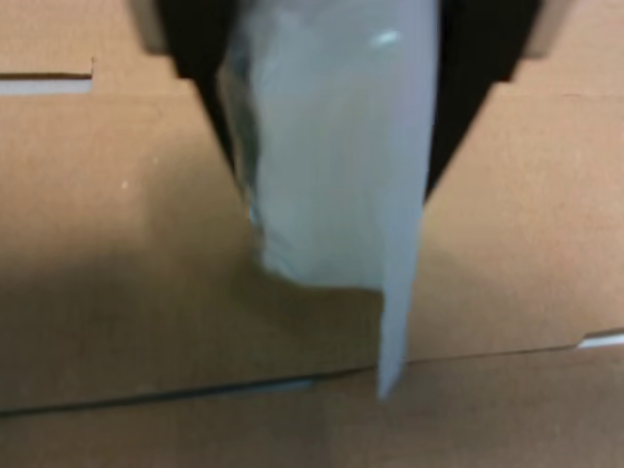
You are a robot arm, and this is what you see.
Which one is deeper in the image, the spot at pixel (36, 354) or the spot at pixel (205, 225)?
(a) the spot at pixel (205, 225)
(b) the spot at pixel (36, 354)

(a) the spot at pixel (205, 225)

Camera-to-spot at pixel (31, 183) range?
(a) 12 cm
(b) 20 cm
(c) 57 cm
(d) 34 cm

(a) 12 cm

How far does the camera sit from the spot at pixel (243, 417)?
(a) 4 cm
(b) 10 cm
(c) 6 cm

(b) 10 cm

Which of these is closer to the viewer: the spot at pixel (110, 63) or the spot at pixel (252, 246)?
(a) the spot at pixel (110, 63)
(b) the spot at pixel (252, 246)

(b) the spot at pixel (252, 246)

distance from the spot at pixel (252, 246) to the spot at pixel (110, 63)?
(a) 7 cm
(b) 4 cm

(a) 7 cm

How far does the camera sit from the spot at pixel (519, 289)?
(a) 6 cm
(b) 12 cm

(b) 12 cm

